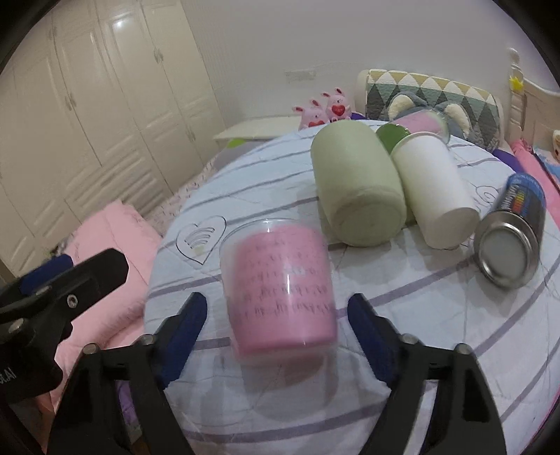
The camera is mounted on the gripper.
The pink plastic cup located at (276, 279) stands 6.0 cm high.
